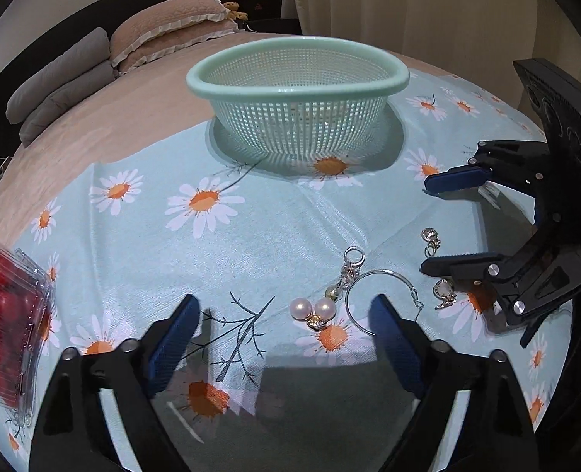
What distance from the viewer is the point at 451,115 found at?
0.245 meters

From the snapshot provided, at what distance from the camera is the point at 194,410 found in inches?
3.47

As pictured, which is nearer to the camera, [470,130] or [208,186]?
[208,186]

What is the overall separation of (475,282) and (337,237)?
0.328ft

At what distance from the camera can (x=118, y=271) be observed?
134mm

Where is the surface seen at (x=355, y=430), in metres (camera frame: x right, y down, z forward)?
(0.032, 0.093, 0.083)

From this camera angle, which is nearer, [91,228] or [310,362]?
[310,362]

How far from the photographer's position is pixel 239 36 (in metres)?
0.758

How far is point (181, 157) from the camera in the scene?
203 mm

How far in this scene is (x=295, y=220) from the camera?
15.8cm

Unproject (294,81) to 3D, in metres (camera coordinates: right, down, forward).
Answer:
(0.007, -0.205, 0.269)

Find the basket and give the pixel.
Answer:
[296, 85]

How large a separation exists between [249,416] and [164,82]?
599mm

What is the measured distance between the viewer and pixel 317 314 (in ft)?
0.401

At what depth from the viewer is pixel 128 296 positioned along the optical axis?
0.407 ft

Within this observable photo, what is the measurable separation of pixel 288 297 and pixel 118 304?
0.363ft

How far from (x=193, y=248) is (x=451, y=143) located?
28.2cm

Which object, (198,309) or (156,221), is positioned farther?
(156,221)
